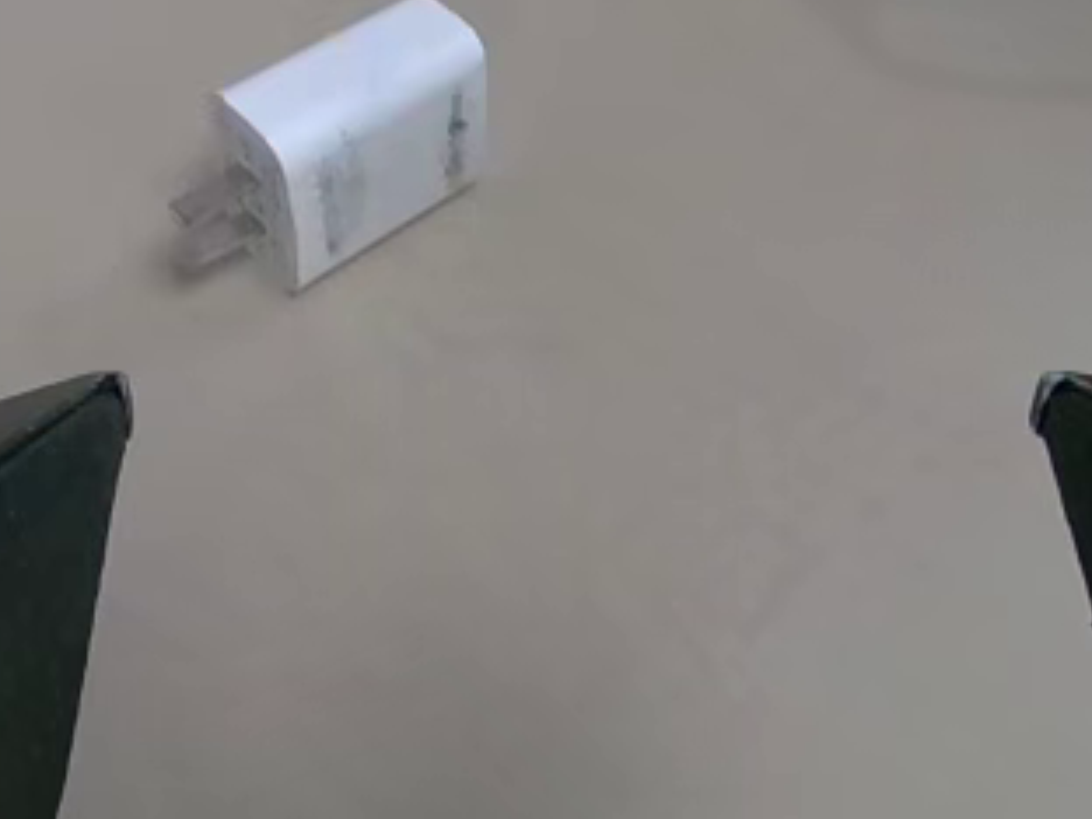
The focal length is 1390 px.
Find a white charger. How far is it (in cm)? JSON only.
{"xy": [351, 138], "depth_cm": 23.1}
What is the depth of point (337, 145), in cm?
23.0
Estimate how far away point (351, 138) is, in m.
0.231
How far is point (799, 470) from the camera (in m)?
0.223
